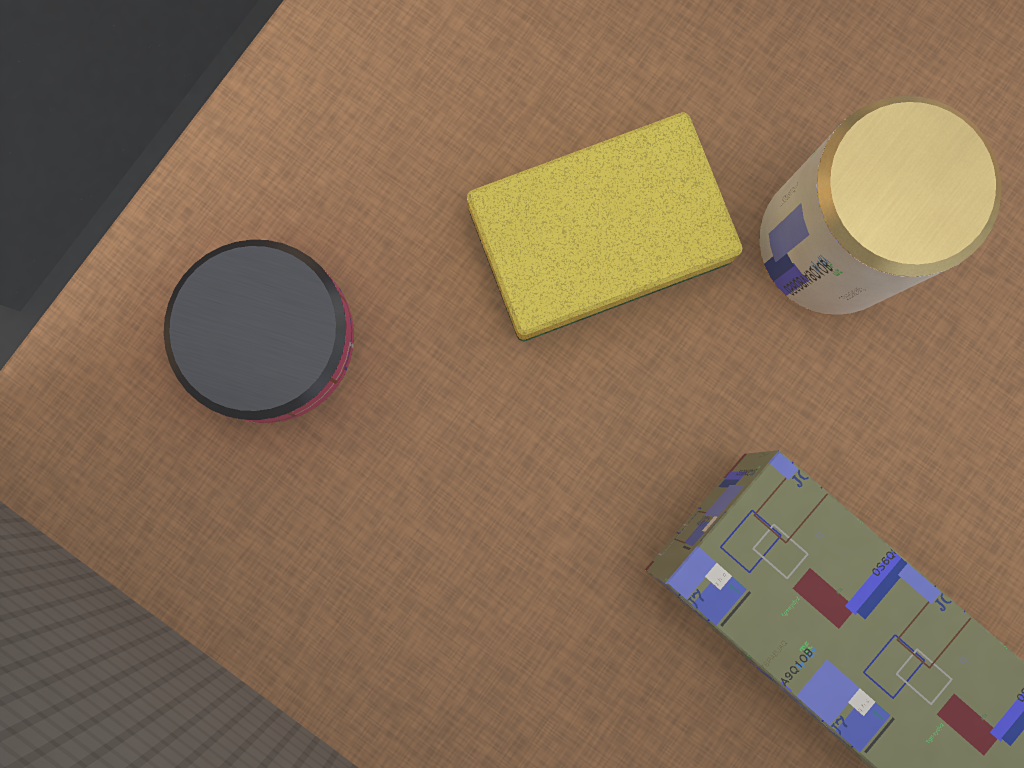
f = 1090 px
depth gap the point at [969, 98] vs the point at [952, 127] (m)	0.114
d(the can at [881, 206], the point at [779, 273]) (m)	0.092
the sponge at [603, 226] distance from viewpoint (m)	0.515
